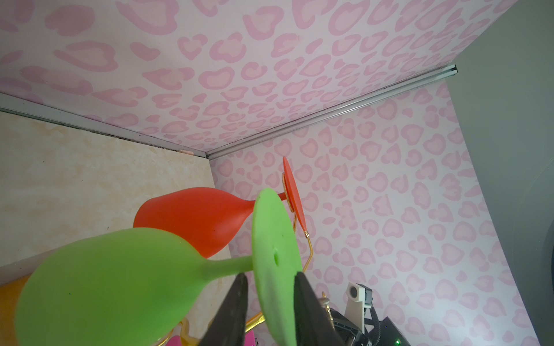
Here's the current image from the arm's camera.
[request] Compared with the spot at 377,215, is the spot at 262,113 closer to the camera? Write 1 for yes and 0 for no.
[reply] 1
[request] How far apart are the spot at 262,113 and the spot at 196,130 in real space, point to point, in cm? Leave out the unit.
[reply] 21.1
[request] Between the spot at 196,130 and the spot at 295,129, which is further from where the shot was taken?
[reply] spot at 295,129
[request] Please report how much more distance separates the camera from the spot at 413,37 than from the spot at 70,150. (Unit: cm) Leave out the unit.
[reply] 15.3
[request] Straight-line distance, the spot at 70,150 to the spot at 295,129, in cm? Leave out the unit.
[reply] 63.8
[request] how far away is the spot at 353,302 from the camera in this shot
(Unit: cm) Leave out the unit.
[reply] 43.5
